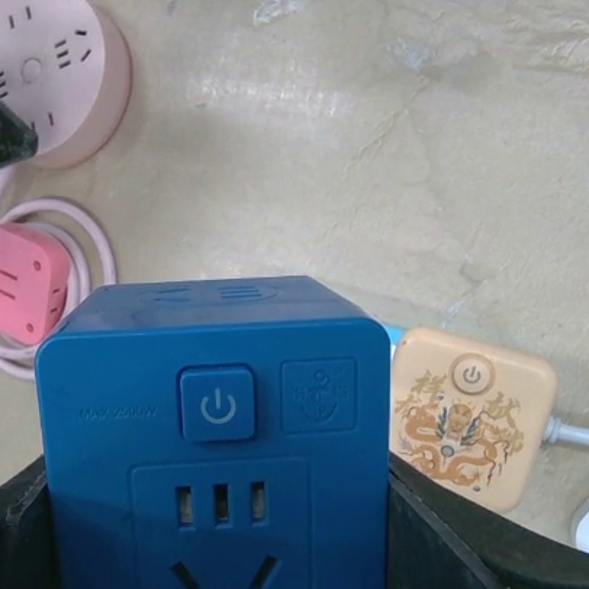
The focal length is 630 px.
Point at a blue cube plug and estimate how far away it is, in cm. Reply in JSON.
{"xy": [213, 380], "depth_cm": 10.1}
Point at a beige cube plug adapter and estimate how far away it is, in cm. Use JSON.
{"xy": [475, 390], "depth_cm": 22.0}
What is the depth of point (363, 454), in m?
0.108
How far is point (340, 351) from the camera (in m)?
0.104
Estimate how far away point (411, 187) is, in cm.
31.5
